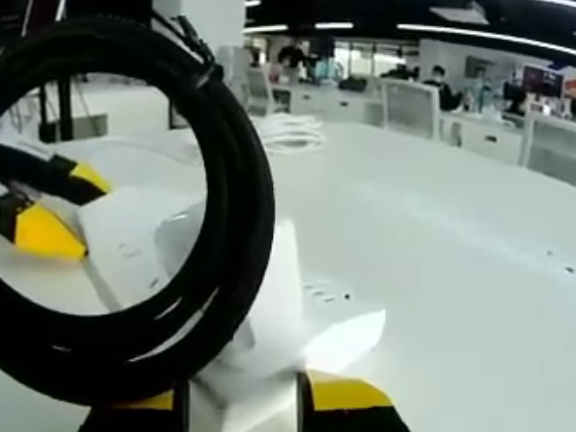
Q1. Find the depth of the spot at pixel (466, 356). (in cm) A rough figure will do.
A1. 17 centimetres

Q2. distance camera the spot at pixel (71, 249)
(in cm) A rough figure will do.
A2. 20 centimetres

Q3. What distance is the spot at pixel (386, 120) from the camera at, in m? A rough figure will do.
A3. 2.43 metres

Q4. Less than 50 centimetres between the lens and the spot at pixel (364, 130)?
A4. no

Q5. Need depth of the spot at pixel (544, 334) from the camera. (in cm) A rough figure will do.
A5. 18 centimetres

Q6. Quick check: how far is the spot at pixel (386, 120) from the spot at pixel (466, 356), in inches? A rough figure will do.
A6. 97 inches

